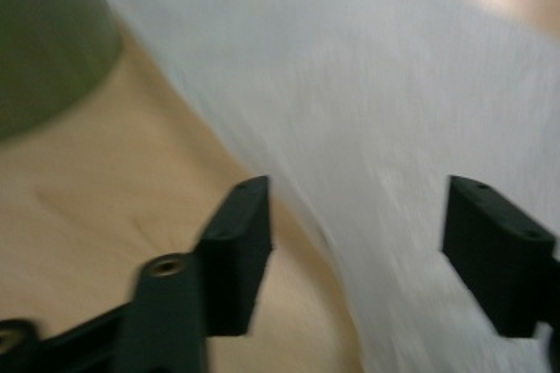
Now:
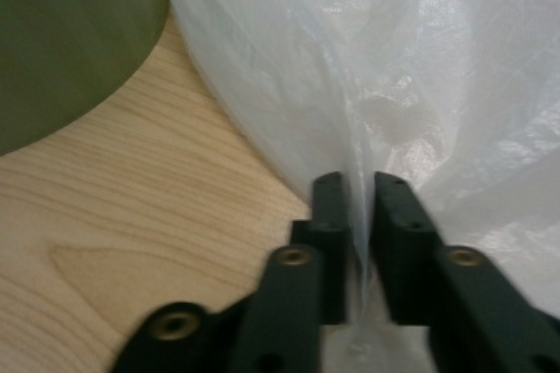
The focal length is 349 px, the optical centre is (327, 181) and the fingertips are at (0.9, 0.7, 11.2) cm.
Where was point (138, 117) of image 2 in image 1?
[103, 123]
